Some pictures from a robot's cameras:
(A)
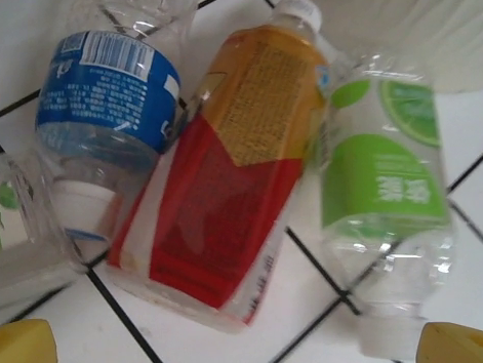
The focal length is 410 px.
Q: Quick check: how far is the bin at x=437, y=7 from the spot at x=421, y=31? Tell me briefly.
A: 2cm or so.
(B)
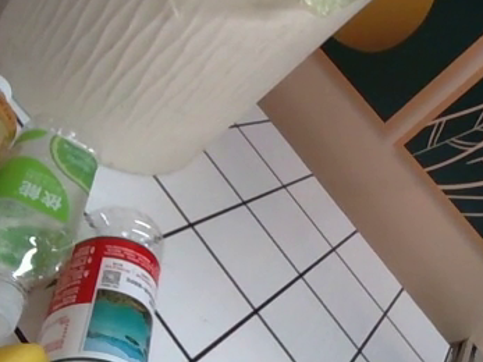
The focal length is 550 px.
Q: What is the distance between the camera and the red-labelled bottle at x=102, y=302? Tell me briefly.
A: I'd estimate 33cm.
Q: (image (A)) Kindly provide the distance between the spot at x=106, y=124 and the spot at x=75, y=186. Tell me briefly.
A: I get 3cm.
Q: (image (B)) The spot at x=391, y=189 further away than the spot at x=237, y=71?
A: yes
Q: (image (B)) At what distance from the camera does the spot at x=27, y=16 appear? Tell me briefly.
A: 46cm or so.
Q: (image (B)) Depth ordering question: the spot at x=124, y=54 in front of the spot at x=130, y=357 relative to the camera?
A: no
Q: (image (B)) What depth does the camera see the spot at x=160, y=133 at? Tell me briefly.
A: Close to 48cm.
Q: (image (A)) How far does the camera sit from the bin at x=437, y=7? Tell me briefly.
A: Around 23cm.
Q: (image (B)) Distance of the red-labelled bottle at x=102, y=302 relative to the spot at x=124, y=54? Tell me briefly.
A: Best guess: 19cm.
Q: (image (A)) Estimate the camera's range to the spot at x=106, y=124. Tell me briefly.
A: Around 17cm.
